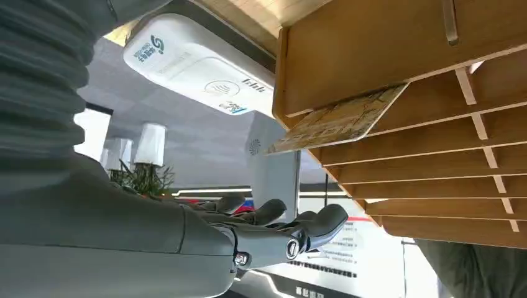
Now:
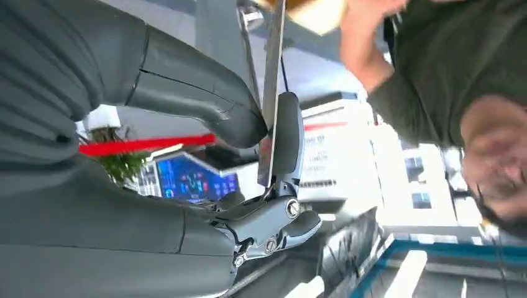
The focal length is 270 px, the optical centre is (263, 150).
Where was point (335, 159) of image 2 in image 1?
[361, 250]
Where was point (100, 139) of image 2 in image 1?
[140, 173]
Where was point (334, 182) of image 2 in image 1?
[354, 275]
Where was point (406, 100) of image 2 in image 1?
[463, 254]
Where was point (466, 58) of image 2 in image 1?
out of view
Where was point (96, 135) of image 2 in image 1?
[138, 169]
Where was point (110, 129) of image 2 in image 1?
[152, 166]
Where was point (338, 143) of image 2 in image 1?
[367, 234]
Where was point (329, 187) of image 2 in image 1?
[347, 277]
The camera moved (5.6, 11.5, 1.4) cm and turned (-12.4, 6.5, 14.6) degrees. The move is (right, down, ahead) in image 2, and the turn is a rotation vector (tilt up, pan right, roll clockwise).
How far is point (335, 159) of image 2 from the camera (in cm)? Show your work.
Same point in image 1: (361, 250)
Lens distortion: small
With the camera's turn undone = (361, 250) rotated by (12.4, -6.5, -14.6) degrees = (337, 164)
Disparity in y = 164 - 159 = 5 px, too small to triangulate
Estimated depth ~ 472.6 cm
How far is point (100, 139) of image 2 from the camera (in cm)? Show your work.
Same point in image 1: (140, 173)
Lens distortion: small
With the camera's turn undone = (140, 173) rotated by (12.4, -6.5, -14.6) degrees = (105, 151)
Disparity in y = 151 - 139 = 12 px
Pixels from centre = 151 - 150 = 1 px
Depth = (focal length * move down - pixels from centre * move ahead) / disparity = (270 * 11.5 - 1 * 1.4) / 12 = (3105 - 1.4) / 12 = 3103.6 / 12 = 258.6 cm
